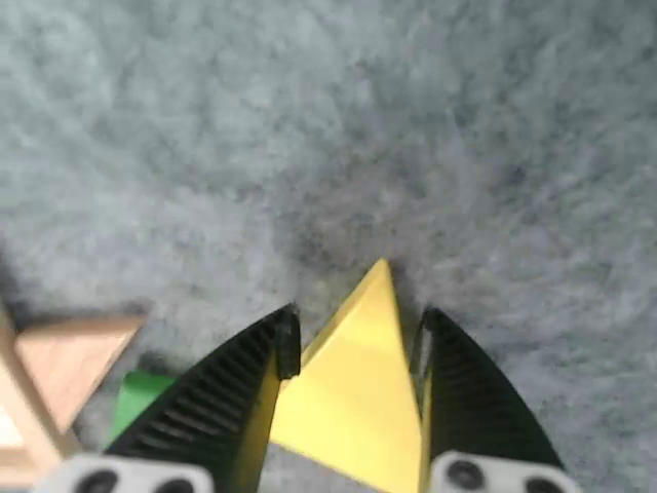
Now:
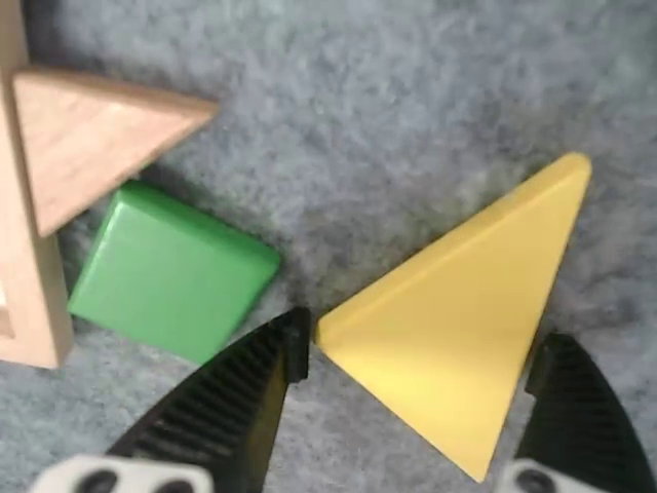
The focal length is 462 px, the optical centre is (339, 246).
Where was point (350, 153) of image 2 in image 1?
[226, 293]
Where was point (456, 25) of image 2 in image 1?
[256, 202]
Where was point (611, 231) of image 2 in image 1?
[443, 301]
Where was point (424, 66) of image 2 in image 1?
[248, 230]
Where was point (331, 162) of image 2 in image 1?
[215, 302]
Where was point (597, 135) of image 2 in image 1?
[393, 241]
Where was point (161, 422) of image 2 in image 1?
on the gripper
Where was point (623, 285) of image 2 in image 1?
[476, 335]
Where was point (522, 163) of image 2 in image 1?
[349, 272]
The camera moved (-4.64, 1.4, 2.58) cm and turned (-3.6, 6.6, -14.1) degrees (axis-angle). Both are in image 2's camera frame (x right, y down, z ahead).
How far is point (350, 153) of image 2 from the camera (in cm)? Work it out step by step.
Match in image 1: (226, 293)
Lens distortion: small
With the camera's turn undone = (226, 293) rotated by (3.6, -6.6, 14.1) degrees = (164, 229)
Shift in x = 164 - 350 = -186 px
Pixels from centre = 164 - 339 = -175 px
Depth = (focal length * move right - pixels from centre * move ahead) / shift = (462 * (-4.64) - (-175) * 2.58) / (-186) = (-2143.68 - (-451.5)) / (-186) = -1692.18 / (-186) = 9.1 cm
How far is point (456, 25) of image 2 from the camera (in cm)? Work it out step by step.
Match in image 1: (256, 202)
Lens distortion: small
With the camera's turn undone = (256, 202) rotated by (3.6, -6.6, 14.1) degrees = (217, 145)
Shift in x = 217 - 456 = -239 px
Pixels from centre = 217 - 339 = -122 px
Depth = (focal length * move right - pixels from centre * move ahead) / shift = (462 * (-4.64) - (-122) * 2.58) / (-239) = (-2143.68 - (-314.76)) / (-239) = -1828.92 / (-239) = 7.7 cm
